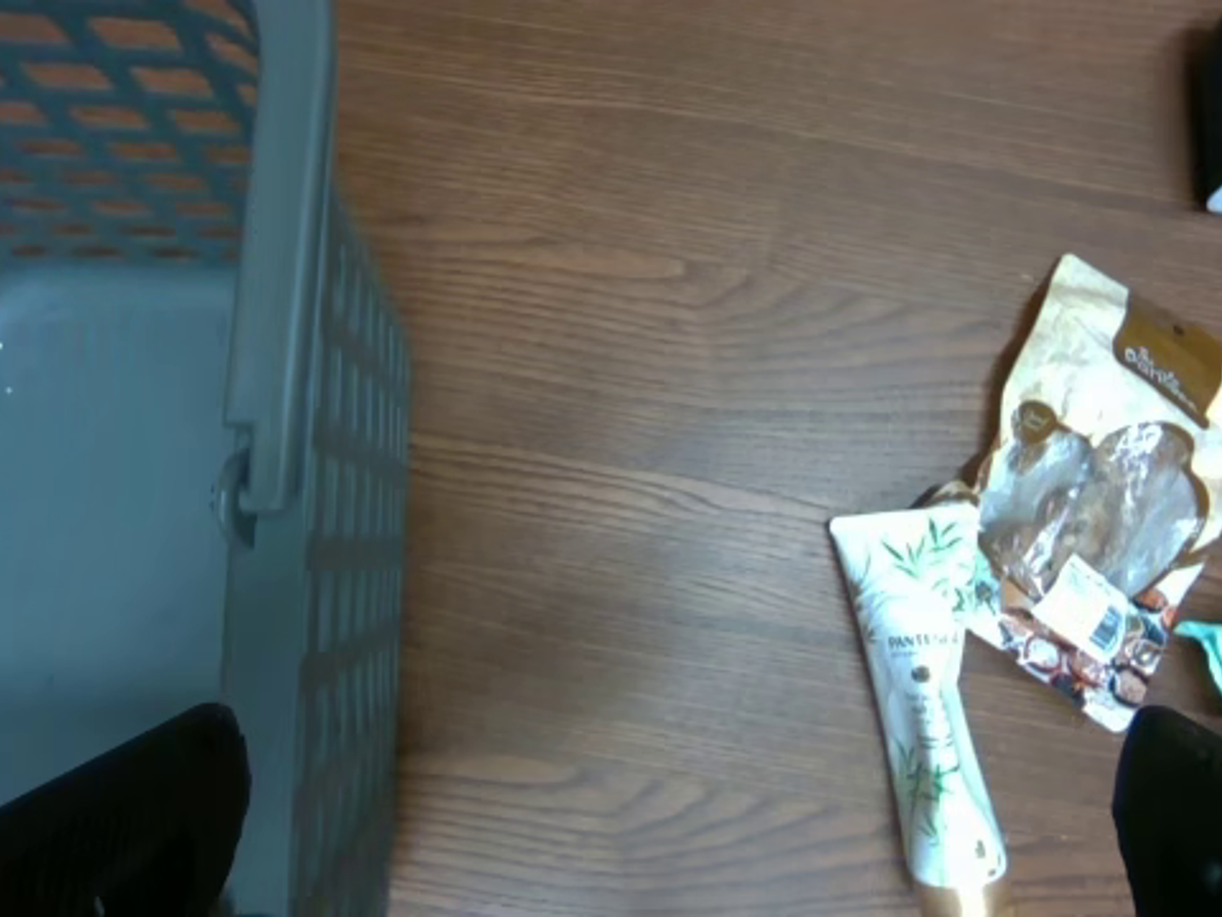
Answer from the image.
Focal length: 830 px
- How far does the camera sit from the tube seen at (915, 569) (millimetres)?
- ~433mm.
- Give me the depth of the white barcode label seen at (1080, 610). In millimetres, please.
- ~435mm.
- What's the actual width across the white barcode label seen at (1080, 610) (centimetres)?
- ~4.6cm.
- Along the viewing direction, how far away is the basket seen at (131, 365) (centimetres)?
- ~44.2cm.
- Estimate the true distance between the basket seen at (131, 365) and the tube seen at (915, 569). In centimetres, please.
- ~43.3cm.
